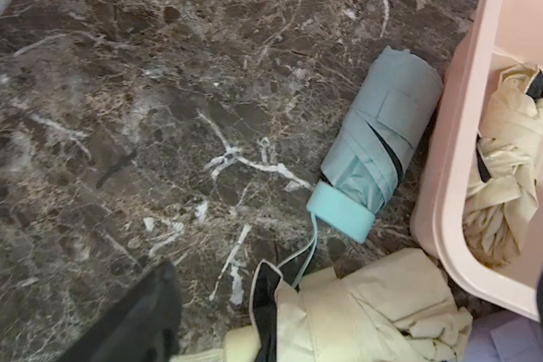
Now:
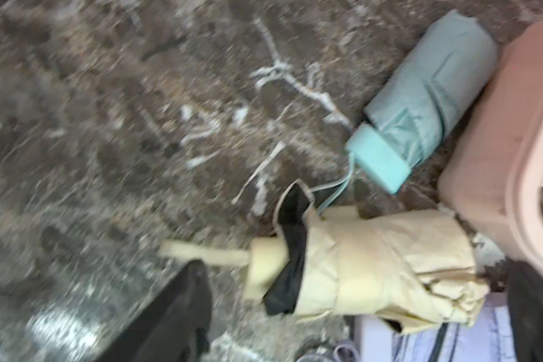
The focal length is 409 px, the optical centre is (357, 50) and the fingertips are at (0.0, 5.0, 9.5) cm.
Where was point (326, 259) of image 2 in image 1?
[297, 334]
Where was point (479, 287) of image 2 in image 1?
[459, 317]
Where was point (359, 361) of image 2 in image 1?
out of view
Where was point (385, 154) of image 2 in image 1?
[345, 207]
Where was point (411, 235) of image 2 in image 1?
[381, 283]
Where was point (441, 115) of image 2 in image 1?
[391, 152]
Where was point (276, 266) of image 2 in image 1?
[251, 354]
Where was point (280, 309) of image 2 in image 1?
out of view
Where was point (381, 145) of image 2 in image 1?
[340, 199]
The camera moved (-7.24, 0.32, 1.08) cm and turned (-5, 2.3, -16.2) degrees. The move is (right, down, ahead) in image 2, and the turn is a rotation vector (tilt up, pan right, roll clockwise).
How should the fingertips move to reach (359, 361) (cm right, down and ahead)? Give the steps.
Same point in image 1: out of view, so can't triangulate
Estimated depth: about 28.9 cm
Right of the camera: about 0.2 cm
Down from the camera: about 20.6 cm
Offset = (right, down, depth) - fingertips = (0.2, 20.6, 28.9) - (0.0, 5.0, 9.5) = (0.2, 15.6, 19.4) cm
Between the fingers? no
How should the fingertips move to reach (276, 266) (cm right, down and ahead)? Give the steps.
Same point in image 1: (251, 354)
Lens distortion: small
Without the rotation = (251, 354) rotated by (5, -2.3, 16.2) degrees = (167, 265)
Disparity in x = 167 - 276 = -109 px
Pixels from centre = 167 - 357 = -190 px
Depth = (focal length * move right - pixels from centre * move ahead) / disparity = (409 * (-7.24) - (-190) * 1.08) / (-109) = (-2961.16 - (-205.2)) / (-109) = -2755.96 / (-109) = 25.3 cm
Right of the camera: about -5.0 cm
Down from the camera: about 12.5 cm
Offset = (right, down, depth) - fingertips = (-5.0, 12.5, 25.3) - (0.0, 5.0, 9.5) = (-5.0, 7.5, 15.8) cm
Between the fingers? no
